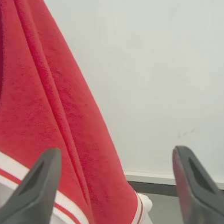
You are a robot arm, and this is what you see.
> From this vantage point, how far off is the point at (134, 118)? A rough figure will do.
66 cm
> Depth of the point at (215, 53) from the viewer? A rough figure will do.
55 cm
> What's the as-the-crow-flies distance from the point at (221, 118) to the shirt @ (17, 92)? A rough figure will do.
53 cm
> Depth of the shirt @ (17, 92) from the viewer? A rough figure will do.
17 cm
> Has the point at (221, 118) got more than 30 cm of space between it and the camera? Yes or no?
yes
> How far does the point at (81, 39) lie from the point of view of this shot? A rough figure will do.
60 cm
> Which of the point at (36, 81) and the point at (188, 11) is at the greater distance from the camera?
the point at (188, 11)
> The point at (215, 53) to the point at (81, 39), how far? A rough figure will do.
27 cm
